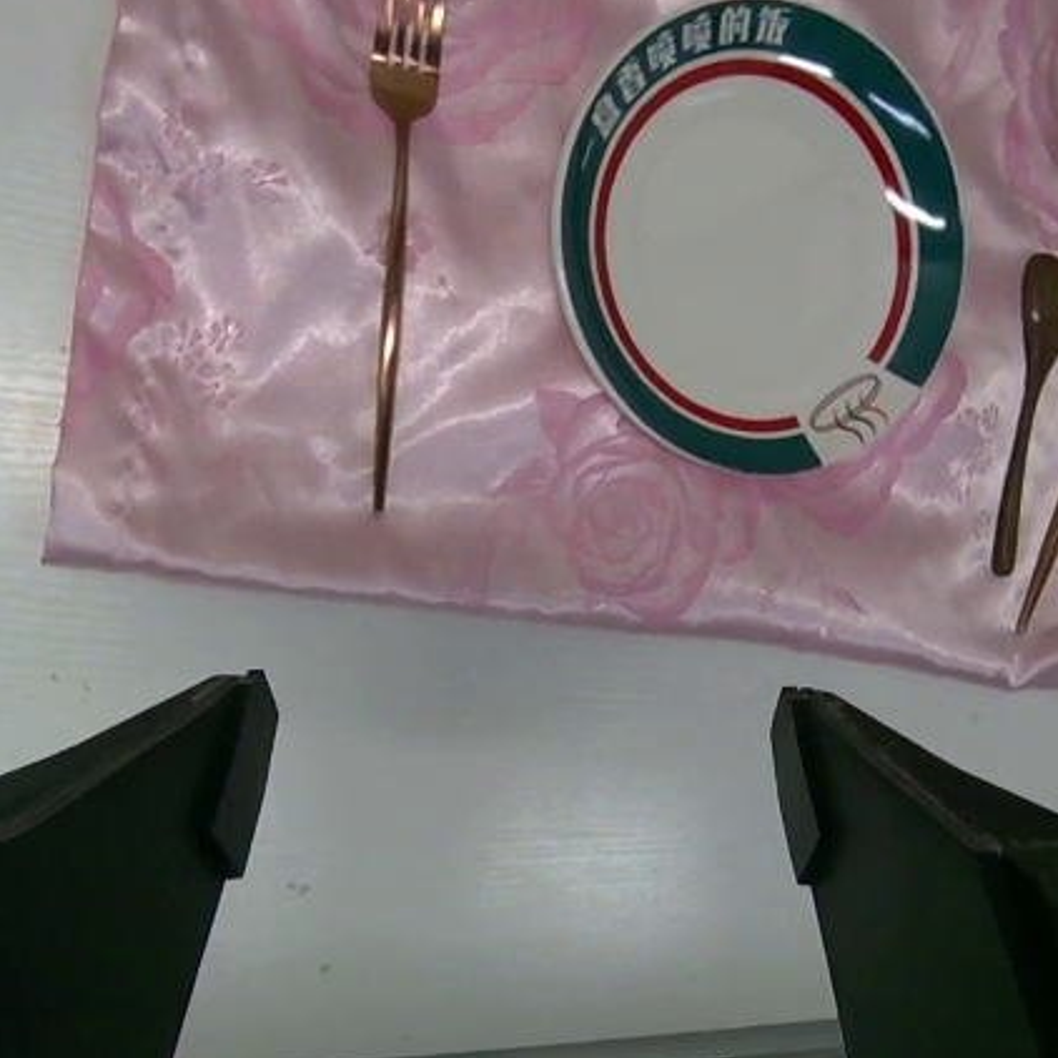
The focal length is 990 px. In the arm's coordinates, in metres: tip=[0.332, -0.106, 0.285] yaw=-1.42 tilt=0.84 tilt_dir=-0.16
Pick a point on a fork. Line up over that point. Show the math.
Fork: at (409, 46)
Where the gripper would land: (329, 575)
Gap right in the picture ≈ 0.031 m
Gap up in the picture ≈ 0.206 m
Picture right, in the arm's axes = (cos(yaw), sin(yaw)) = (cos(-1.42), sin(-1.42)) = (0.150, -0.989)
Picture up, in the arm's axes = (-sin(yaw), cos(yaw)) = (0.989, 0.150)
Move = gap right × picture right + gap up × picture up = 0.031 × (0.150, -0.989) + 0.206 × (0.989, 0.150) = (0.208, 0.000) m
New position = tip + move = (0.332, -0.106) + (0.208, 0.000) = (0.540, -0.106) m
Length of the move = √(0.208² + 0.000²) = 0.208 m
Lined up before moving (within 0.02 m)? 0.208 ≥ 0.02, so no
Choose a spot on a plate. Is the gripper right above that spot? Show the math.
Plate: at (760, 221)
Where the gripper would land: (329, 575)
Gap right in the picture ≈ 0.188 m
Gap up in the picture ≈ 0.155 m
Picture right, in the arm's axes = (cos(yaw), sin(yaw)) = (cos(-1.42), sin(-1.42)) = (0.150, -0.989)
Picture up, in the arm's axes = (-sin(yaw), cos(yaw)) = (0.989, 0.150)
Move = gap right × picture right + gap up × picture up = 0.188 × (0.150, -0.989) + 0.155 × (0.989, 0.150) = (0.181, -0.163) m
New position = tip + move = (0.332, -0.106) + (0.181, -0.163) = (0.513, -0.269) m
Length of the move = √(0.181² + (-0.163)²) = 0.244 m
Lined up (within 0.02 m)? 0.244 ≥ 0.02, so no
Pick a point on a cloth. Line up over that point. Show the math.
Cloth: at (224, 347)
Where the gripper would land: (329, 575)
Gap right in the picture ≈ -0.039 m
Gap up in the picture ≈ 0.088 m
Picture right, in the arm's axes = (cos(yaw), sin(yaw)) = (cos(-1.42), sin(-1.42)) = (0.150, -0.989)
Picture up, in the arm's axes = (-sin(yaw), cos(yaw)) = (0.989, 0.150)
Move = gap right × picture right + gap up × picture up = -0.039 × (0.150, -0.989) + 0.088 × (0.989, 0.150) = (0.081, 0.052) m
New position = tip + move = (0.332, -0.106) + (0.081, 0.052) = (0.413, -0.054) m
Length of the move = √(0.081² + 0.052²) = 0.096 m
Lined up before moving (within 0.02 m)? 0.096 ≥ 0.02, so no
